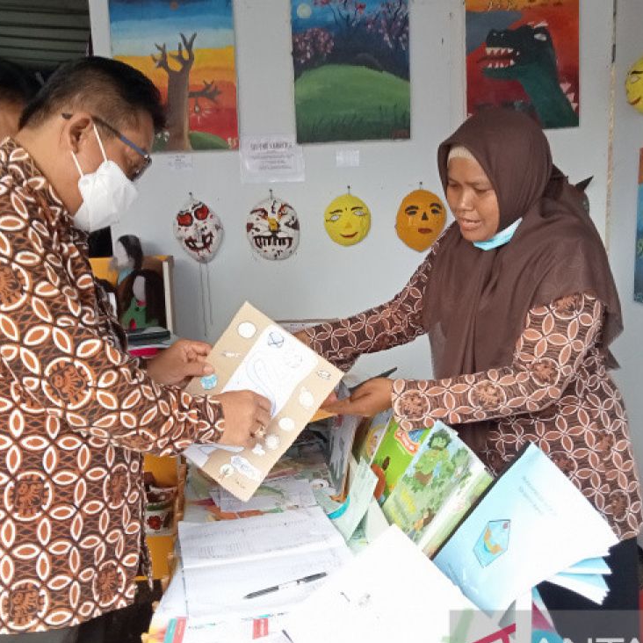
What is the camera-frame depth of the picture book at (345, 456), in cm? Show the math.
Edges: (356, 417), (338, 494)
Actual span parallel to the image plane ≈ 20.4 cm
Apparent span = √((356 - 338)² + (494 - 417)²) = 79 px
Focal length ≈ 770 px
Distance from the camera = focal length × actual span / apparent span = 770 × 20.4 / 79 = 198.8 cm
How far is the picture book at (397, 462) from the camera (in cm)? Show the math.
Edges: (425, 428), (381, 504)
Actual span parallel to the image plane ≈ 18.5 cm
Apparent span = √((425 - 381)² + (504 - 428)²) = 88 px
Distance from the camera = focal length × actual span / apparent span = 770 × 18.5 / 88 = 161.9 cm
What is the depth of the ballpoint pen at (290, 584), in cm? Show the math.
Edges: (244, 597), (327, 574)
Actual span parallel to the image plane ≈ 16.3 cm
Apparent span = √((327 - 244)² + (597 - 574)²) = 86 px
Distance from the camera = focal length × actual span / apparent span = 770 × 16.3 / 86 = 145.9 cm
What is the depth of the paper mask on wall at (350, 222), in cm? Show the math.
Edges: (348, 191), (348, 246)
Actual span parallel to the image plane ≈ 24.6 cm
Apparent span = 246 - 191 = 55 px
Distance from the camera = focal length × actual span / apparent span = 770 × 24.6 / 55 = 344.4 cm
